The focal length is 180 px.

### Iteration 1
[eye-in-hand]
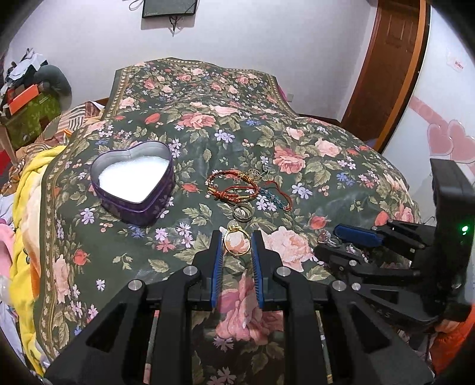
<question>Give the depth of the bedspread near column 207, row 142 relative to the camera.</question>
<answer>248 mm.</answer>
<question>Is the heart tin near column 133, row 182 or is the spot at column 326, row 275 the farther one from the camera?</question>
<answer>The heart tin near column 133, row 182.</answer>
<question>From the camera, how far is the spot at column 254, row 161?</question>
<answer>256 mm.</answer>
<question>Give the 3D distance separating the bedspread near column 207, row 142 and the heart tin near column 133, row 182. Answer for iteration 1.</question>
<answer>120 mm.</answer>
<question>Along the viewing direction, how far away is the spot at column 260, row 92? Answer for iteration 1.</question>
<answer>724 mm.</answer>

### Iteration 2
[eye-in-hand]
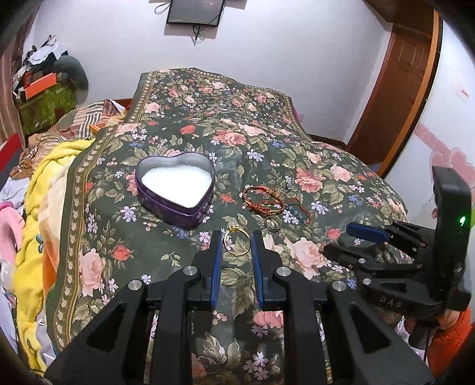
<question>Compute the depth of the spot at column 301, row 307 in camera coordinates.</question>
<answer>56 mm.</answer>
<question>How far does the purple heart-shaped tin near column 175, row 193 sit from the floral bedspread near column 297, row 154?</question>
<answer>238 mm.</answer>
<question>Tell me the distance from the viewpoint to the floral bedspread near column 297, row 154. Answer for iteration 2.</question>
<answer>329 mm.</answer>
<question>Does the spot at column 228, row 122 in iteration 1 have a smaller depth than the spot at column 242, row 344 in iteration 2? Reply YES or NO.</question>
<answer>NO.</answer>
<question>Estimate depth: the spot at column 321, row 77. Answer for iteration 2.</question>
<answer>1444 mm.</answer>
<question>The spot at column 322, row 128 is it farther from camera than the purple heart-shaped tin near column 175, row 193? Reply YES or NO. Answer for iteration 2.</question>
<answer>YES.</answer>
